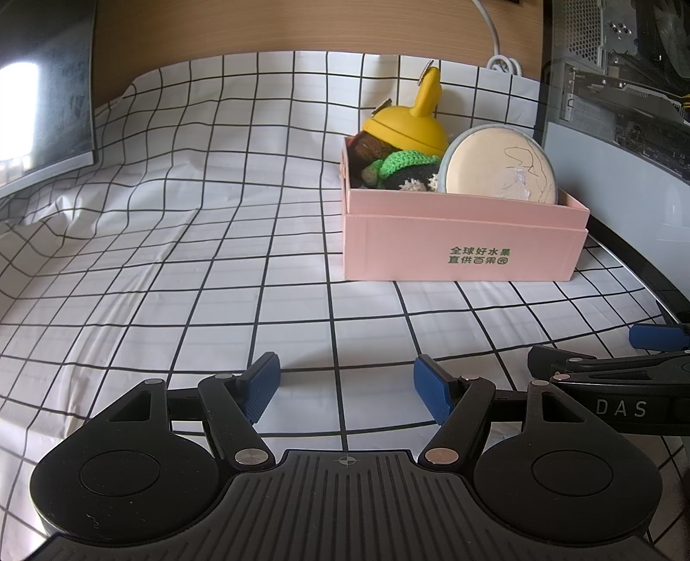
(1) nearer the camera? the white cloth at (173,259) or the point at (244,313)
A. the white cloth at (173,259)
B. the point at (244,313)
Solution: B
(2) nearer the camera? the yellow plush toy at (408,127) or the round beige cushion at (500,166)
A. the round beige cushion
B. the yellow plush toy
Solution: A
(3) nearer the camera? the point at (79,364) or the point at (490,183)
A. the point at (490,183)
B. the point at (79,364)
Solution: B
